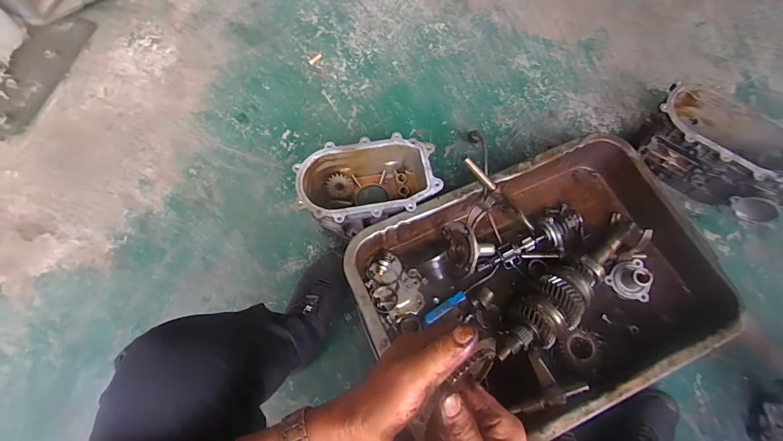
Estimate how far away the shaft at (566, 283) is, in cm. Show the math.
Opposite edges: (624, 222), (511, 354)
Actual size ~ 33.4 cm
Apparent size = sqrt((624 - 511)**2 + (354 - 222)**2) = 174 px
Focal length ~ 380 px
Depth = focal length * actual size / apparent size = 380 * 33.4 / 174 = 72.9 cm
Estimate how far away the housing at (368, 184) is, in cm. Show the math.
Opposite edges: (298, 207), (435, 148)
Actual size ~ 31.4 cm
Apparent size = sqrt((435 - 298)**2 + (207 - 148)**2) = 149 px
Depth = focal length * actual size / apparent size = 380 * 31.4 / 149 = 80.1 cm
